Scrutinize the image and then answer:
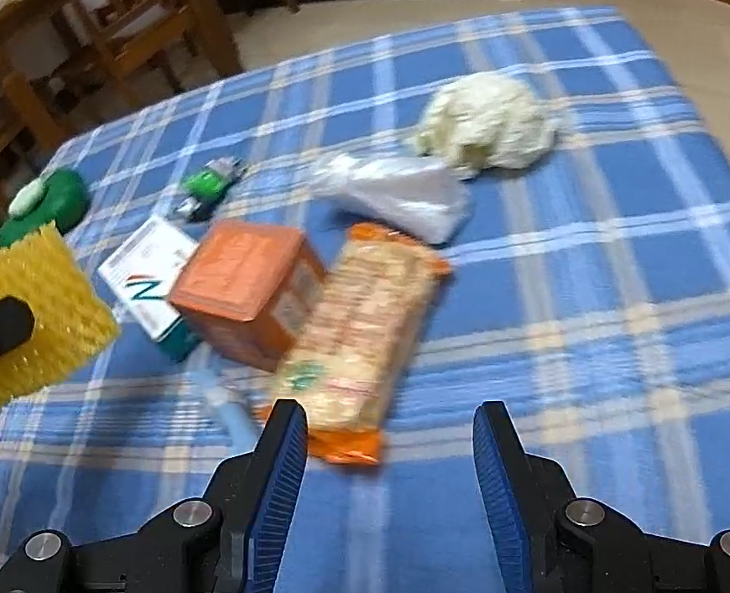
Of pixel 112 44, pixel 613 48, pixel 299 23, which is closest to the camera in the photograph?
pixel 613 48

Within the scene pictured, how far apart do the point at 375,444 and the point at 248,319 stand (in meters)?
0.061

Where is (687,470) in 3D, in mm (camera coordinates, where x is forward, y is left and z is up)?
(136, -102, -57)

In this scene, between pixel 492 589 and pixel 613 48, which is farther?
pixel 613 48

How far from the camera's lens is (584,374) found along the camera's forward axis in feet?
0.559

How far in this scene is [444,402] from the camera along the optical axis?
182mm

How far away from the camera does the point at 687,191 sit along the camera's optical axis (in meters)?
0.203

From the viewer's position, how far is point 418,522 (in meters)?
0.158

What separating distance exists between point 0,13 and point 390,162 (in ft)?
4.578

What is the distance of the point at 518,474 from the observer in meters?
0.087

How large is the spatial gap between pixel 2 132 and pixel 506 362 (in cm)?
175.6

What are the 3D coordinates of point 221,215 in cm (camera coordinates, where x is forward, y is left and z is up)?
(29.4, 8.4, 4.7)

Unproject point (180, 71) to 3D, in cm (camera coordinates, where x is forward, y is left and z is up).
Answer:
(205.5, 83.2, 98.9)

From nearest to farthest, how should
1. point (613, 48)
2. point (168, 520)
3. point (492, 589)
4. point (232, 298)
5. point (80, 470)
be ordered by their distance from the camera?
point (168, 520) → point (492, 589) → point (232, 298) → point (80, 470) → point (613, 48)

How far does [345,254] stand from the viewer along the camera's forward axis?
0.718 ft

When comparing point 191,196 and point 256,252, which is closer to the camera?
point 256,252

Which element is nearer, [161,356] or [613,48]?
[161,356]

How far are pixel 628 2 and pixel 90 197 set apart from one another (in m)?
1.788

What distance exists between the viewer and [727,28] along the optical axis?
1.182 m

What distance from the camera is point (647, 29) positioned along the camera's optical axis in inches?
50.31

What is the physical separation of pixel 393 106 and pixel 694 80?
1.221m

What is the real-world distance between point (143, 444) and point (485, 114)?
0.217 m

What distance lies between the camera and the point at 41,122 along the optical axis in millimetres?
1211
